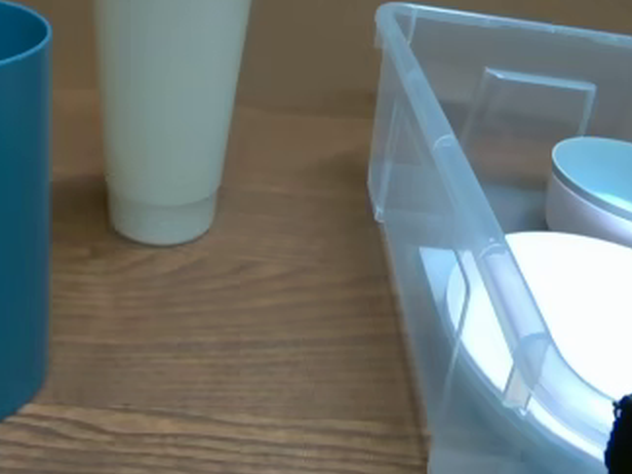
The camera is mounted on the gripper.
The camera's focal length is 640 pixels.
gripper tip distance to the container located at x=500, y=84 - 43.8 cm
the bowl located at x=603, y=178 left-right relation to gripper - Right
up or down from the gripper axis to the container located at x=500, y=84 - Down
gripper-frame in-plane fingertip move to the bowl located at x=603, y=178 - Right 21.4 cm; down 11.8 cm
